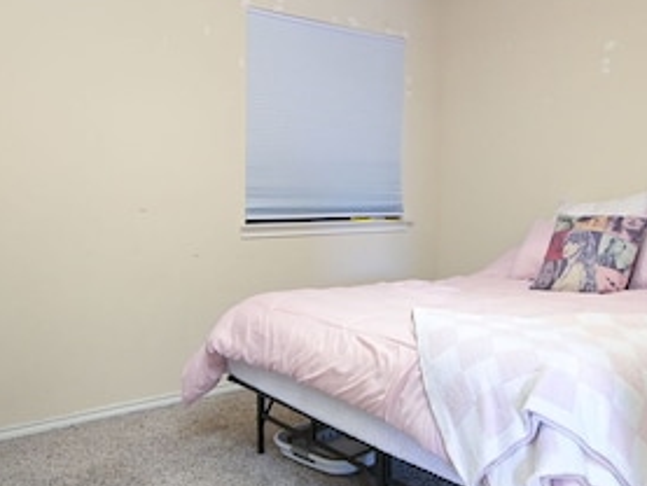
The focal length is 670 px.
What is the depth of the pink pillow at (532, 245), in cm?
338.1
